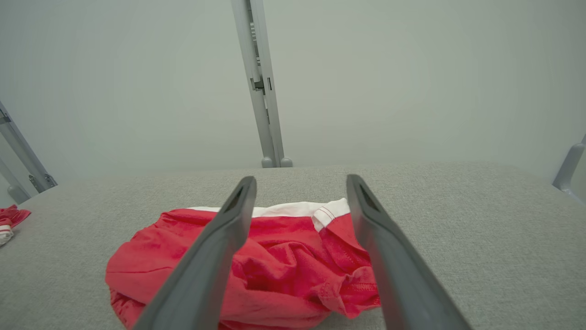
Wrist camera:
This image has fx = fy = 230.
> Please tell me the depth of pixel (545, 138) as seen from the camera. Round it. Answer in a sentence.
The photo places pixel (545, 138) at a depth of 25 in.
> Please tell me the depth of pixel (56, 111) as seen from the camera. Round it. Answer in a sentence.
The photo places pixel (56, 111) at a depth of 31 in.
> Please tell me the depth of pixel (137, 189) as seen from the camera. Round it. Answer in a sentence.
The photo places pixel (137, 189) at a depth of 17 in.
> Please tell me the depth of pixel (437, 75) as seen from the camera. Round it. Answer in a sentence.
The photo places pixel (437, 75) at a depth of 23 in.
